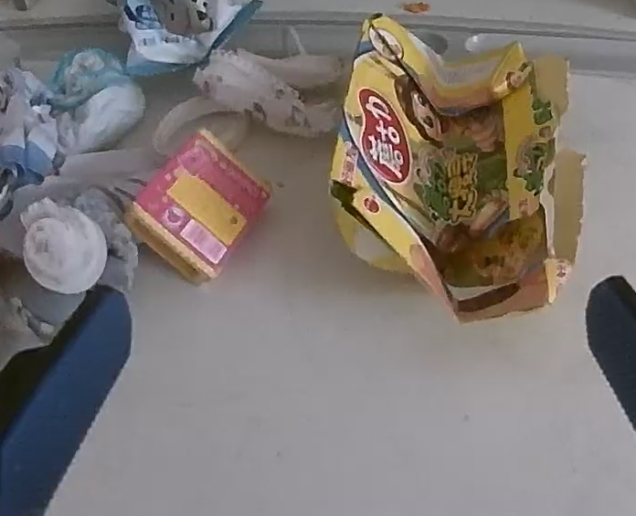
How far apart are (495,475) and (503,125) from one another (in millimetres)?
146

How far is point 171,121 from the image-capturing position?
276 mm

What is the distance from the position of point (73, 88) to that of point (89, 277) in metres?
0.138

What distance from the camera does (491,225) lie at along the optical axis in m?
0.210

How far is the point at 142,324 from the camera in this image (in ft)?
0.721

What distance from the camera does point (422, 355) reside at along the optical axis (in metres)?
0.206

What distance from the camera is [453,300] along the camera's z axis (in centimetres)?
19.4

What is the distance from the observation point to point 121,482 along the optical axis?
18.2 cm

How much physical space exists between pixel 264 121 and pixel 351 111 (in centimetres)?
7.0

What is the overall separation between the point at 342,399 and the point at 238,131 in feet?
0.485

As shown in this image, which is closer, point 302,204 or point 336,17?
point 302,204

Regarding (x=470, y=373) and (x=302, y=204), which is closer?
(x=470, y=373)

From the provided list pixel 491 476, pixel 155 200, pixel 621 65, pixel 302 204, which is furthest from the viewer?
pixel 621 65

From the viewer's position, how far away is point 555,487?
0.172 metres

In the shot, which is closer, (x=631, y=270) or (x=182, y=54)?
(x=631, y=270)

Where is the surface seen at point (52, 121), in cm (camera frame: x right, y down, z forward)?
(-11.3, -5.2, 21.4)

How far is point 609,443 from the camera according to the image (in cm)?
17.7

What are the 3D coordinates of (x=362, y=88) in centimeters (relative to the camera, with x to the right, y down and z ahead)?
(1.8, -6.9, 22.1)

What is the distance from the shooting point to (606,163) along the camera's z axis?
253 mm

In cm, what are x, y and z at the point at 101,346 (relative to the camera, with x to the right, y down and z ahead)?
(-4.1, 1.8, 10.1)

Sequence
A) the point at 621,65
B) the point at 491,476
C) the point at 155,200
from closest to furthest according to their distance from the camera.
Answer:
the point at 491,476
the point at 155,200
the point at 621,65

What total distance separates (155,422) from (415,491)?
0.093 m

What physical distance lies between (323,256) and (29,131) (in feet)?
0.418
